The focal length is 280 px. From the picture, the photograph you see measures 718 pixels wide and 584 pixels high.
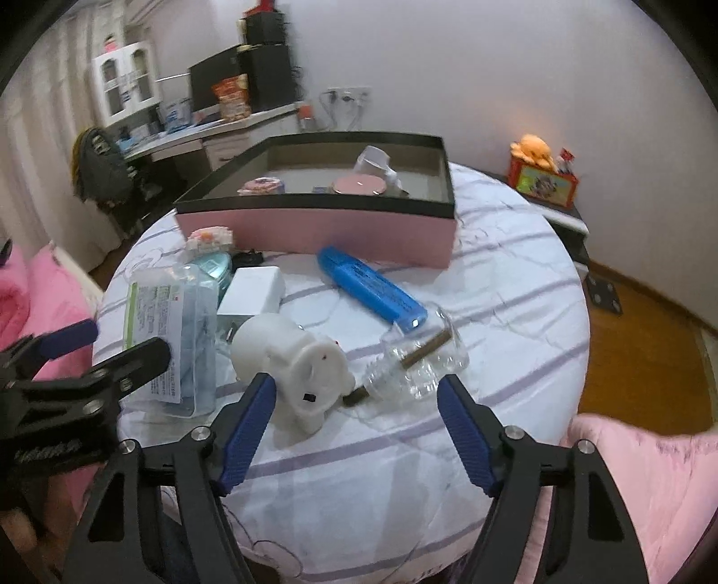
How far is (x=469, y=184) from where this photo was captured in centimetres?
32.9

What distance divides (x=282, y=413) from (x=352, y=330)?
0.074 metres

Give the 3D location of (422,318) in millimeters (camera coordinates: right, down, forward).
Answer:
(44, 7, 177)

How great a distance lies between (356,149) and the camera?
1.214 ft

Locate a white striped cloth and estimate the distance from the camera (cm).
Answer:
(515,287), 19.9 cm

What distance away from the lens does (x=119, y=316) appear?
0.675 ft

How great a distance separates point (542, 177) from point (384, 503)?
1.305 metres

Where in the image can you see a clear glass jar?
[417, 359]

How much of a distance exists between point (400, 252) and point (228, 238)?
0.146 m

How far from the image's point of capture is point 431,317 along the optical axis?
0.185 m

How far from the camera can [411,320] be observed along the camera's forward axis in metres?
0.172

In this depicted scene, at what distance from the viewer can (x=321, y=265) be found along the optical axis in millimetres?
223

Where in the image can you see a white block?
(253, 292)

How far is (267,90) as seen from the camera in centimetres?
98.0

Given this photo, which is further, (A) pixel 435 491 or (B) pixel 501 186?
(B) pixel 501 186

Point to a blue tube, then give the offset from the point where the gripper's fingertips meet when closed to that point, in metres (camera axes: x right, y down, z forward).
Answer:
(372, 292), offset (0.011, -0.047, 0.060)

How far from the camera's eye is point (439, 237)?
202 millimetres

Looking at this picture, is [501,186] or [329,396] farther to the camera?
[501,186]

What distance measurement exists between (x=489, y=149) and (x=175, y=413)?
1505 mm

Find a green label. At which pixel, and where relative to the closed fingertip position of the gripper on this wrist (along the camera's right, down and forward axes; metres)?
(165, 332), offset (-0.108, -0.022, 0.001)

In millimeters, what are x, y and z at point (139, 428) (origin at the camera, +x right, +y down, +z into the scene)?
(-145, 82, 132)

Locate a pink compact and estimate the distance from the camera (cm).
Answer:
(359, 184), 21.4 cm

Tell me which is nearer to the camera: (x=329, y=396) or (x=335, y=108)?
(x=329, y=396)
